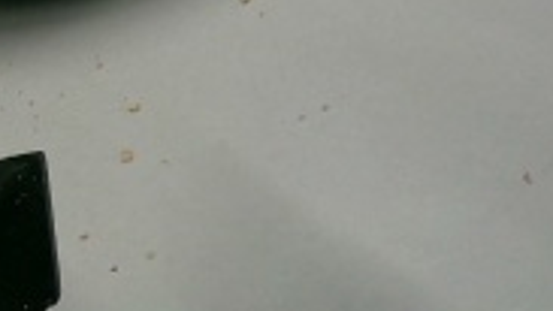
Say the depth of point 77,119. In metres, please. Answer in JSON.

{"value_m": 0.157}

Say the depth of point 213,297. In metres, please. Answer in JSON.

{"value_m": 0.125}

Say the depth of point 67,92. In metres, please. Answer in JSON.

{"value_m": 0.162}

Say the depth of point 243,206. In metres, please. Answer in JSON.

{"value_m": 0.134}

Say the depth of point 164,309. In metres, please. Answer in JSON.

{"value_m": 0.126}

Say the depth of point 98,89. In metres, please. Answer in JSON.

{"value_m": 0.160}

